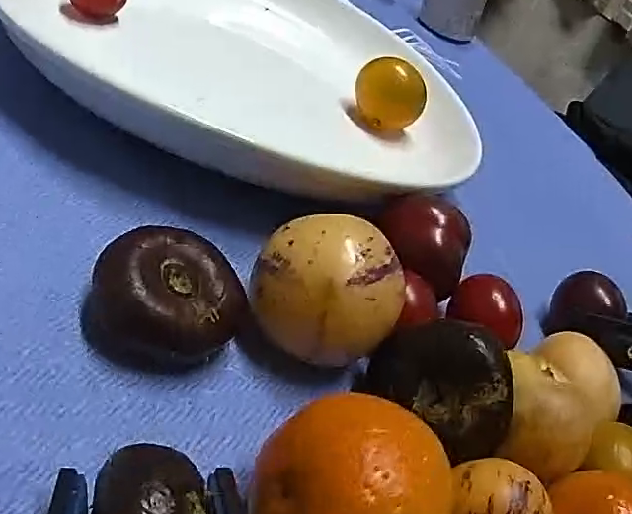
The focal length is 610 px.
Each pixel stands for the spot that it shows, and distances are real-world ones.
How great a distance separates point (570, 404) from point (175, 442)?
121 millimetres

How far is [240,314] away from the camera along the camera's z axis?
165mm

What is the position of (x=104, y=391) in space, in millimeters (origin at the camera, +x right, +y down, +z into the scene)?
(-53, 34, 144)

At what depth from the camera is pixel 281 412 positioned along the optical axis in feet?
0.551

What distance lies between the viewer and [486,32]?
1913 millimetres

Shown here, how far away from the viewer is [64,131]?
0.703ft

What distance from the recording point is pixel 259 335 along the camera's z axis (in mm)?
184

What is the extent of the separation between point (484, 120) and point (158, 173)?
0.323 meters

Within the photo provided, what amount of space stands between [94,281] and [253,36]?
24.7cm

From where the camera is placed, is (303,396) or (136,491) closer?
(136,491)

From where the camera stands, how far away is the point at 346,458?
118 millimetres

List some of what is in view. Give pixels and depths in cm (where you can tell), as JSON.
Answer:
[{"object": "white oval dish", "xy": [242, 134]}, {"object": "yellow-orange cherry tomato", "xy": [389, 92], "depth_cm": 31.3}]

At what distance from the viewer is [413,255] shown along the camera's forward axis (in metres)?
0.214

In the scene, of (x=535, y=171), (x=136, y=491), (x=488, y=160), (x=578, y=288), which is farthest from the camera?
(x=535, y=171)

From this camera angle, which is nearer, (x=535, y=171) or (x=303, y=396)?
(x=303, y=396)

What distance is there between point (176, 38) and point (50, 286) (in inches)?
7.51

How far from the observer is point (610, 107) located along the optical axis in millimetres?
1465

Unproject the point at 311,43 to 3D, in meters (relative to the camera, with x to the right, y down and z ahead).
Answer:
(0.003, -0.138, 0.383)
